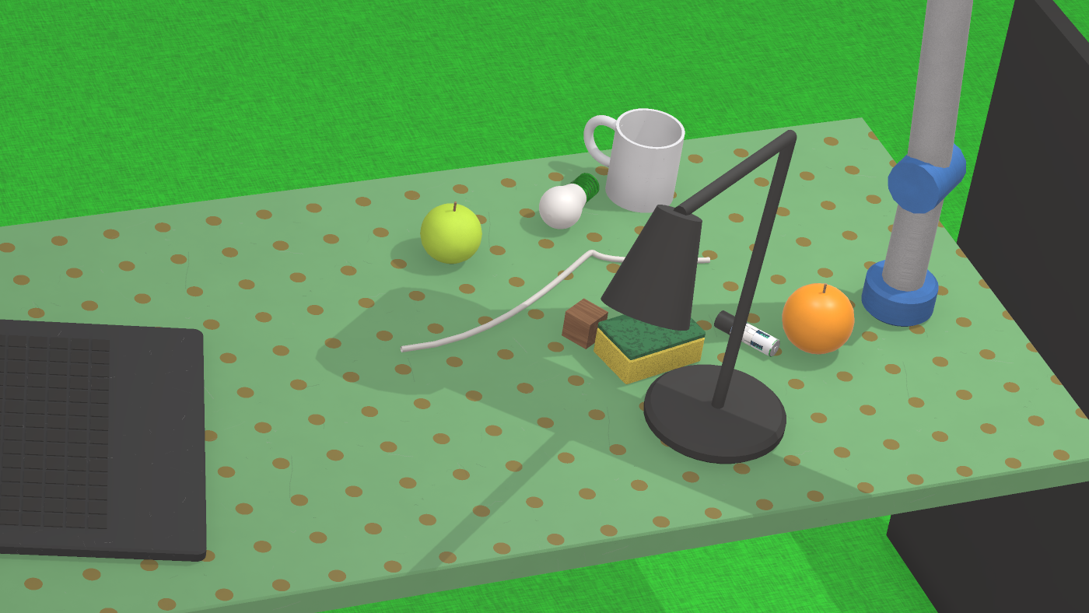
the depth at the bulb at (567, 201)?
3.72 metres
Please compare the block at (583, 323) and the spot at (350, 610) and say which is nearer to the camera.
the block at (583, 323)
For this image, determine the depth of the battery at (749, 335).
3.62 metres
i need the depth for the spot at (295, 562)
3.31 metres
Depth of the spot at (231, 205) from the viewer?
3.71 metres
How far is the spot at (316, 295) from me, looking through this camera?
3.61 metres
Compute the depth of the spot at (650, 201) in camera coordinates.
3.78 metres
